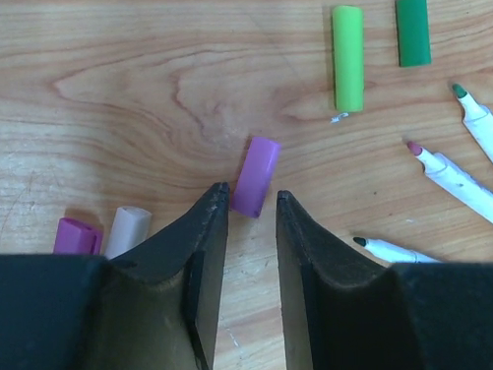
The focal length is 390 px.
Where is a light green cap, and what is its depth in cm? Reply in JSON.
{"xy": [347, 56], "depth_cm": 15.4}
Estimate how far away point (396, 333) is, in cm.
3.5
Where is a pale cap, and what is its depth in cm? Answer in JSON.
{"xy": [128, 227], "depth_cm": 13.1}
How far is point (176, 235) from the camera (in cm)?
9.4
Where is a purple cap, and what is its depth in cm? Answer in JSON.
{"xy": [257, 172], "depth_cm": 14.8}
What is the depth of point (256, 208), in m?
0.150
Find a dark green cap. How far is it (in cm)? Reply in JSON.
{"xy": [413, 30], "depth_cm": 16.5}
